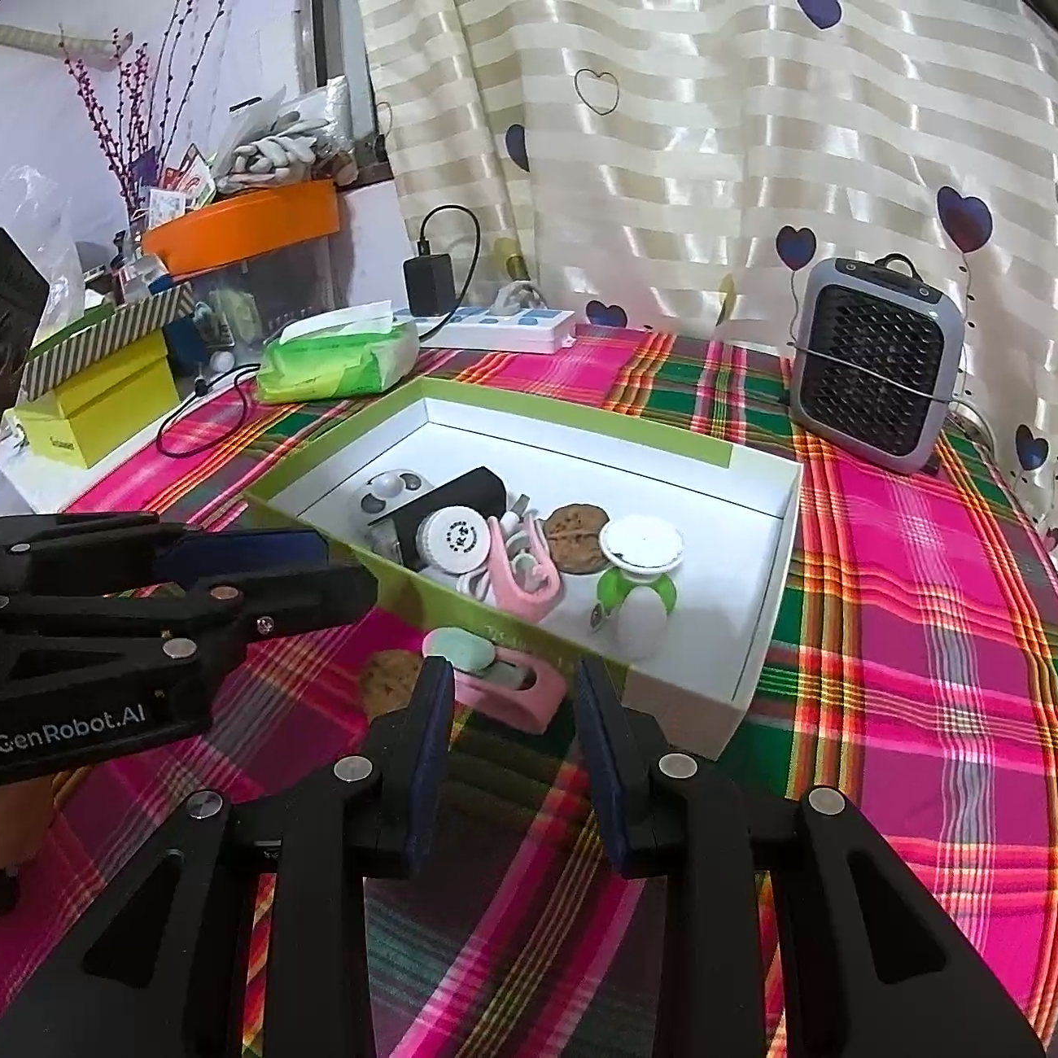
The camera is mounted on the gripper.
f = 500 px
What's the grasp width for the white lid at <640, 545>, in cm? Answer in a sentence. To grasp the white lid at <640, 545>, the gripper must open about 3.1 cm.
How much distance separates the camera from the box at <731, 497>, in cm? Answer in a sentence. The estimated depth of the box at <731, 497> from the camera is 24.4 cm.
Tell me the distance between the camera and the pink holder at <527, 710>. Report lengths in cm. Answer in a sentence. In camera coordinates, the pink holder at <527, 710> has a depth of 15.1 cm.
